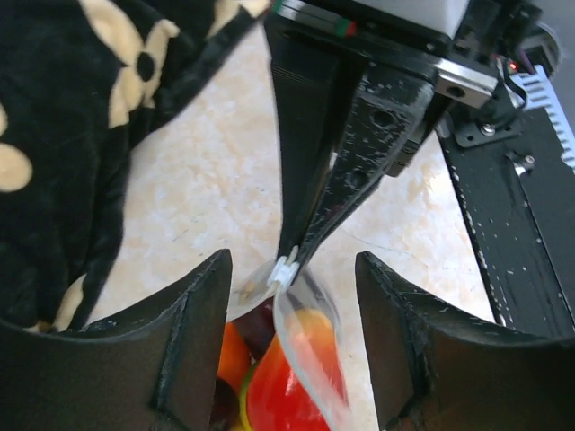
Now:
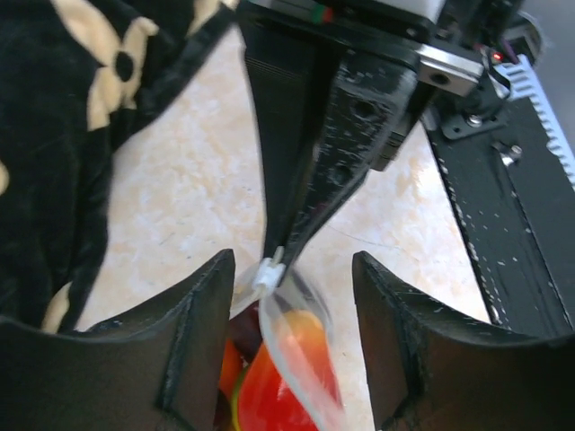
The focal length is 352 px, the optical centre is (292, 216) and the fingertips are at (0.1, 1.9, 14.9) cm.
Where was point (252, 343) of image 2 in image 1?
[262, 340]
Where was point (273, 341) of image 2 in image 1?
[285, 337]
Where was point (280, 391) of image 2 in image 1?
[289, 386]
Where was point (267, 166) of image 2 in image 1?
[285, 168]
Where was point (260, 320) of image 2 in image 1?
[273, 316]
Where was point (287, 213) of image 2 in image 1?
[303, 214]
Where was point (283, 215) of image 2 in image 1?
[299, 215]
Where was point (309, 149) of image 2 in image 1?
[327, 153]
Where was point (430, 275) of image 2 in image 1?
[439, 281]
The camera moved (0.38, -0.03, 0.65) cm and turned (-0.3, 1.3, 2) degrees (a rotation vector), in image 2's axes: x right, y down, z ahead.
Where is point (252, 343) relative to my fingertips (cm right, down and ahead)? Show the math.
Match in image 1: (262, 340)
Lens distortion: small
Corrected for the turn = (262, 340) rotated by (0.3, -1.3, -2) degrees = (258, 339)
Disparity in x = 258 - 252 = 6 px, too small to triangulate
Estimated depth: about 24.6 cm
Right of the camera = (x - centre x) * depth / focal length = (252 - 292) * 24.6 / 352 = -2.8 cm
Down from the camera = (y - centre y) * depth / focal length = (343 - 216) * 24.6 / 352 = 8.9 cm
From the fingertips = (right, down, depth) - fingertips = (-2.8, 8.9, 24.6) - (0.1, 1.9, 14.9) = (-2.9, 7.0, 9.7) cm
If I closed now, would that point be between the fingertips? no
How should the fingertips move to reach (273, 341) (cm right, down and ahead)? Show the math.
Match in image 1: (285, 337)
Lens distortion: small
Corrected for the turn = (285, 337) rotated by (0.3, -1.3, -2) degrees = (281, 335)
Disparity in x = 281 - 273 = 8 px, too small to triangulate
Estimated depth: about 15.9 cm
Right of the camera = (x - centre x) * depth / focal length = (273 - 292) * 15.9 / 352 = -0.9 cm
Down from the camera = (y - centre y) * depth / focal length = (341 - 216) * 15.9 / 352 = 5.6 cm
From the fingertips = (right, down, depth) - fingertips = (-0.9, 5.6, 15.9) - (0.1, 1.9, 14.9) = (-1.0, 3.7, 1.0) cm
If I closed now, would that point be between the fingertips? no
